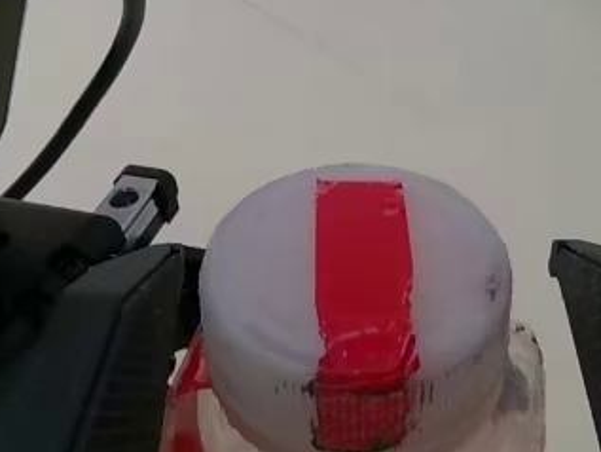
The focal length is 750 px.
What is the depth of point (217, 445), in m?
0.10
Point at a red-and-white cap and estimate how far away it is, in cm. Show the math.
Pixel: (355, 282)
Endpoints: (203, 324), (509, 324)
Size in pixels = 509 - 203 = 306 px
True size: about 3.7 cm
Depth = focal length * true size / size in pixels = 750 * 3.7 / 306 = 9.1 cm
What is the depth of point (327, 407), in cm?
8.4
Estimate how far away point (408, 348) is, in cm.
8.3
